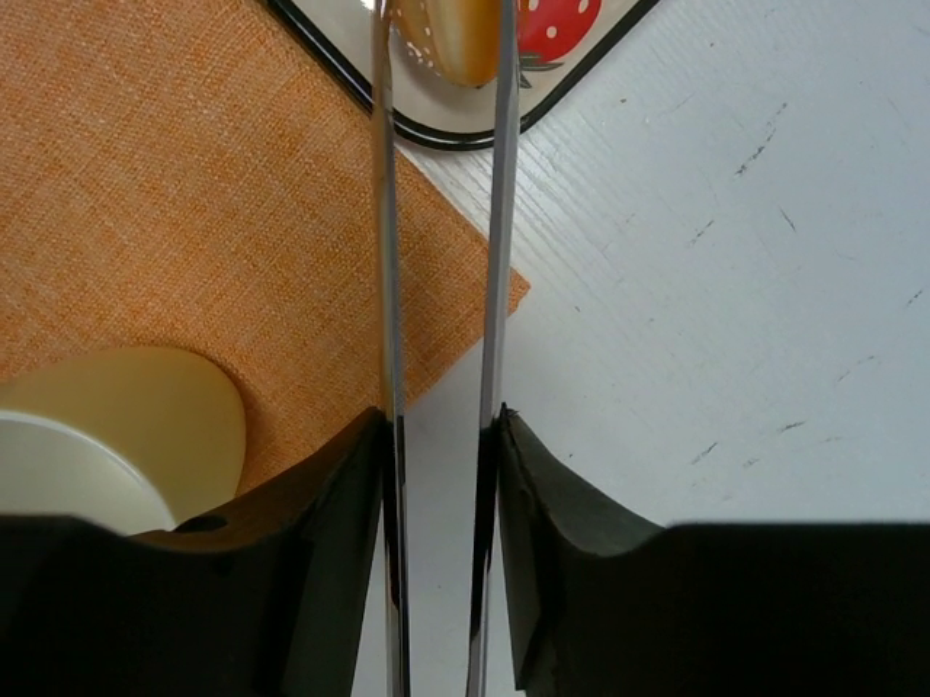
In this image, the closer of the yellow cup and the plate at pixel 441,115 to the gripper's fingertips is the yellow cup.
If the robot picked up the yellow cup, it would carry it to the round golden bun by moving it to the right in the frame.
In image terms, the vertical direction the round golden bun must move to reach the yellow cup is down.
